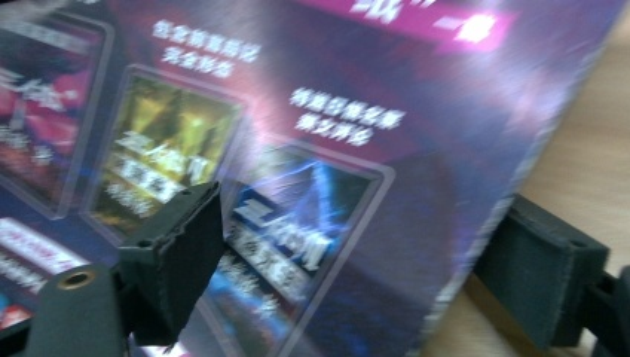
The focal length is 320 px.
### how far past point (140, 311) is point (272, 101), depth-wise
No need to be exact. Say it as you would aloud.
five centimetres

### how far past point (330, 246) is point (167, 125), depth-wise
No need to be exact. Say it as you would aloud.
three centimetres

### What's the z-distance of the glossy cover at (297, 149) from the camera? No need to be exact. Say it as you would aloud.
eleven centimetres

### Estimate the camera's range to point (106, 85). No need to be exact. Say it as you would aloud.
fourteen centimetres

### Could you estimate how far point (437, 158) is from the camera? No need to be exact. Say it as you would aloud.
ten centimetres

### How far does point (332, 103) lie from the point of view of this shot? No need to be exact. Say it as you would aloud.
eleven centimetres

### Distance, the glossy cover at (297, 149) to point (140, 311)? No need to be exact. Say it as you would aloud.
seven centimetres

